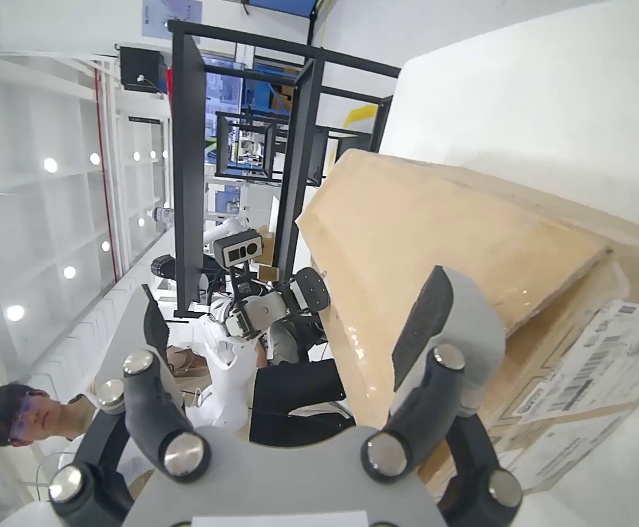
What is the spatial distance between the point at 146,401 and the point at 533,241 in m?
0.153

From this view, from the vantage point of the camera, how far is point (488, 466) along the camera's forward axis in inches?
2.85

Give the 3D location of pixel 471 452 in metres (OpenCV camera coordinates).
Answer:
(0.041, 0.051, 0.075)

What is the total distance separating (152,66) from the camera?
2.406 metres

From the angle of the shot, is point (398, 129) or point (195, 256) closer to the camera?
point (398, 129)

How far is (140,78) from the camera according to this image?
7.954 feet

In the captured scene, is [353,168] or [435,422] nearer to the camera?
[435,422]

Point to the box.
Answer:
[525,366]

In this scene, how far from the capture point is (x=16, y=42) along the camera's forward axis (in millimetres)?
2140

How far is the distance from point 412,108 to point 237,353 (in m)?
0.549

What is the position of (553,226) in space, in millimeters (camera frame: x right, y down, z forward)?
(97, -15, 116)

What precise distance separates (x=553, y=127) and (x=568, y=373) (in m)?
0.251

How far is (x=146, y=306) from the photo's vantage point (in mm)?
92

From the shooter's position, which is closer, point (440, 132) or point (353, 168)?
point (353, 168)

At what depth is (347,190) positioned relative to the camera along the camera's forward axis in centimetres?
28.6

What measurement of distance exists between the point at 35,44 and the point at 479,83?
4.130m

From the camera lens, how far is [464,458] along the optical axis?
76 mm

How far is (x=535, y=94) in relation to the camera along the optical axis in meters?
0.278
